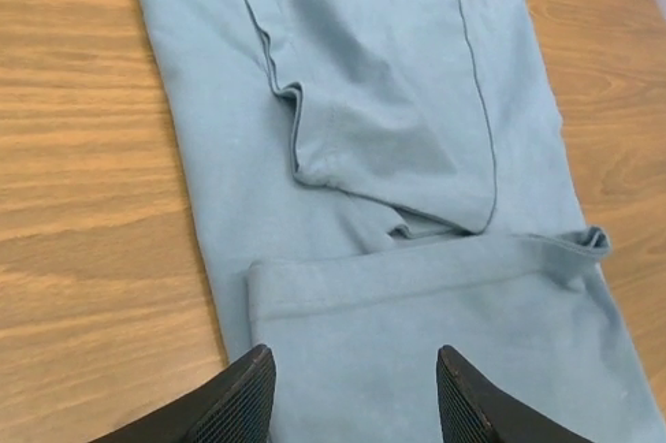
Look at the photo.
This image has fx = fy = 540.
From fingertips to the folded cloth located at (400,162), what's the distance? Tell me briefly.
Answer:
Looks like 18.1 cm.
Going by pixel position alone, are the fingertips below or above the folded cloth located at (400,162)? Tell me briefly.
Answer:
In the camera image, the fingertips are below the folded cloth located at (400,162).
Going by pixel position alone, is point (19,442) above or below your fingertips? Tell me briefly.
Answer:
In the shot, point (19,442) is below the fingertips.
